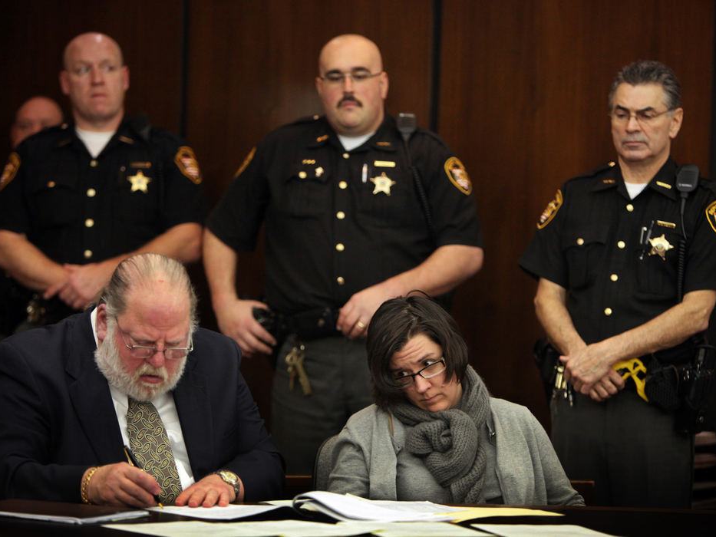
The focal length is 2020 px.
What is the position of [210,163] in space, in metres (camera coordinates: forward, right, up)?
(10.13, -0.74, 0.53)

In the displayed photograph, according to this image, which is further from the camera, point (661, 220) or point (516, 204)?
point (516, 204)

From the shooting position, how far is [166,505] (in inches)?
194

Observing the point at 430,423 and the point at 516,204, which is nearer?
the point at 430,423

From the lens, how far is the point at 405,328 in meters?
5.50

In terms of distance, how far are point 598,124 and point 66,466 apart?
4.50m

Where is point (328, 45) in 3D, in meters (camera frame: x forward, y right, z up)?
(8.08, -0.12, 0.89)

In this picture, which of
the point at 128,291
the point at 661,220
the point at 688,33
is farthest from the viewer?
the point at 688,33

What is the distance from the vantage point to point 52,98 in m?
10.9

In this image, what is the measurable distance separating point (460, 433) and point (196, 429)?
69cm

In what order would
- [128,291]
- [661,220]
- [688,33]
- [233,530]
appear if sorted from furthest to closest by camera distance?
[688,33] > [661,220] > [128,291] > [233,530]

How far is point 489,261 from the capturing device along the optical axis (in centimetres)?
916

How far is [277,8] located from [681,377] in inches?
149

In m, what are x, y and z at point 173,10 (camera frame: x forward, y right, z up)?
(10.24, -0.94, 1.31)

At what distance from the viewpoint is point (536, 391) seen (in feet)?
29.4

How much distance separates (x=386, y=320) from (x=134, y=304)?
83cm

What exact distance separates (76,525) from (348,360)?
381cm

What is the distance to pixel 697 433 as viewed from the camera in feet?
23.1

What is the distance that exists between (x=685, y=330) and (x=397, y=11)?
318 centimetres

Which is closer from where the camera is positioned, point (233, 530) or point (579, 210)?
point (233, 530)

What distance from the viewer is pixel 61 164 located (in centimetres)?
869

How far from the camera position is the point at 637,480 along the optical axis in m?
6.94

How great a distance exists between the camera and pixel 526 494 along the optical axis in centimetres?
518
